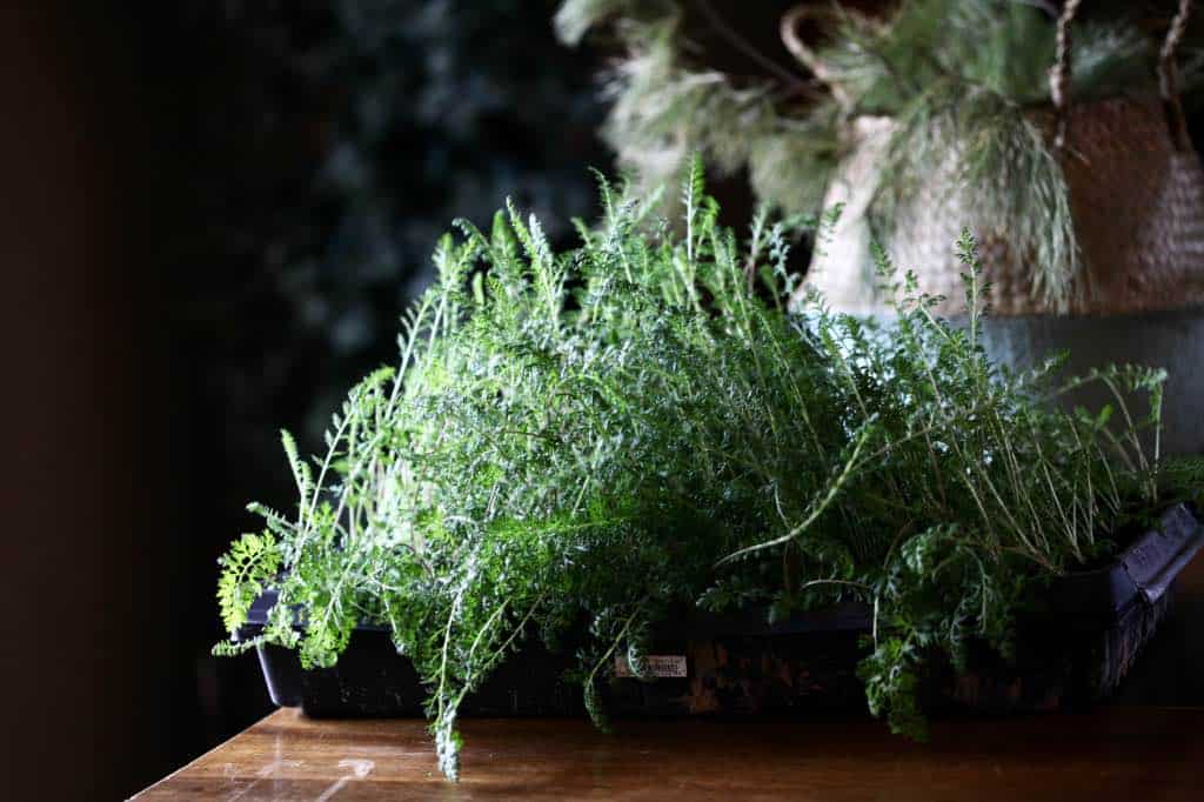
<question>In the real world, how long is the plant label tag? (in millimeters) Write numbers in words.</question>
<answer>Forty-four millimetres.</answer>
